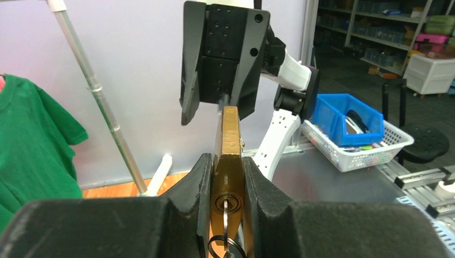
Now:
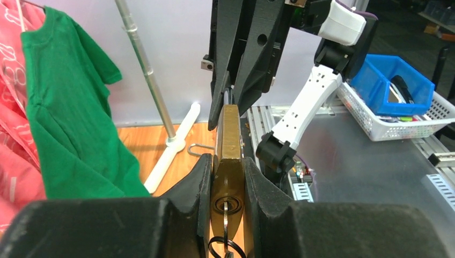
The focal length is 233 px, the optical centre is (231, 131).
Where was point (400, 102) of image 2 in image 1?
[358, 133]
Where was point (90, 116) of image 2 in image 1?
[51, 179]
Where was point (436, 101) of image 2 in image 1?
[388, 129]
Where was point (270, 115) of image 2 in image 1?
hidden
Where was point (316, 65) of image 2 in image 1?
[277, 109]
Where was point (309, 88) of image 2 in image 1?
[273, 130]
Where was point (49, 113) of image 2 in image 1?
[0, 179]
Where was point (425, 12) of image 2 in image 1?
[365, 57]
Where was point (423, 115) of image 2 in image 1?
[380, 143]
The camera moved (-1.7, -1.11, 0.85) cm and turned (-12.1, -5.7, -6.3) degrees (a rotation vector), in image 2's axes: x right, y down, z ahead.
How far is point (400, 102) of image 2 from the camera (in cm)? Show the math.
Match in image 1: (358, 133)
Lens distortion: small
Without the rotation = (358, 133) rotated by (12.1, 5.7, 6.3) degrees = (394, 98)
Disparity in x = 394 − 400 = -6 px, too small to triangulate
Depth by eye ≈ 72.6 cm
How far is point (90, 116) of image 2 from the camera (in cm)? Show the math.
Match in image 1: (51, 179)
Lens distortion: small
Without the rotation = (51, 179) rotated by (12.1, 5.7, 6.3) degrees = (86, 111)
Disparity in y = 111 − 116 = -5 px, too small to triangulate
Depth by eye ≈ 48.7 cm
